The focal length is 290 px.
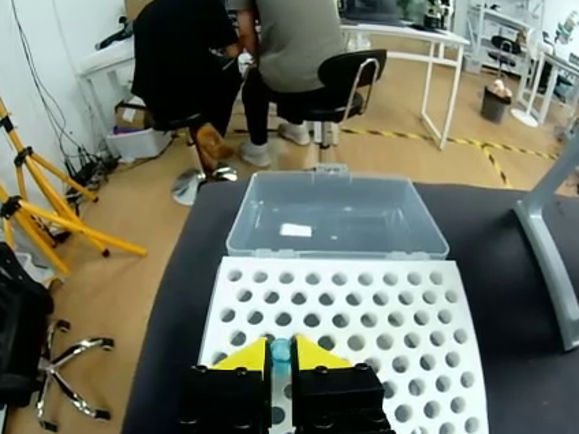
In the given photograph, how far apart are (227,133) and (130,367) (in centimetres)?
155.8

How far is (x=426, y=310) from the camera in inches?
4.96

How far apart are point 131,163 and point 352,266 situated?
205.2 centimetres

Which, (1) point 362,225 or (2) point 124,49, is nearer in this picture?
(1) point 362,225

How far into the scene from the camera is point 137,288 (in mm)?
1091

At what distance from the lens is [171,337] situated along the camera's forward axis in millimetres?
186

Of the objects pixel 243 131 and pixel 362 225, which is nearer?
pixel 362 225

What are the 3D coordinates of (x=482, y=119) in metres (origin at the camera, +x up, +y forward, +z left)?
(0.859, 1.995, -1.664)

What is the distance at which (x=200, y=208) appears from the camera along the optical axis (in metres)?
0.279

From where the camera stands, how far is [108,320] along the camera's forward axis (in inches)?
38.63

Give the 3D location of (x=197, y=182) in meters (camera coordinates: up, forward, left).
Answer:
(0.194, 1.529, 0.503)

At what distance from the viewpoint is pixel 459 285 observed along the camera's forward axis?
133 mm

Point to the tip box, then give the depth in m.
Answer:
[402, 326], 0.122 m

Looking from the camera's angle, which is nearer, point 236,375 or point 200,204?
point 236,375

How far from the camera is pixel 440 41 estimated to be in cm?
115.2

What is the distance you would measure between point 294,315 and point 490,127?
2.556 meters

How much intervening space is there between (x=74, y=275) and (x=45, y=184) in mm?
477

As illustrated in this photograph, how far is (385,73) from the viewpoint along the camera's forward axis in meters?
2.708
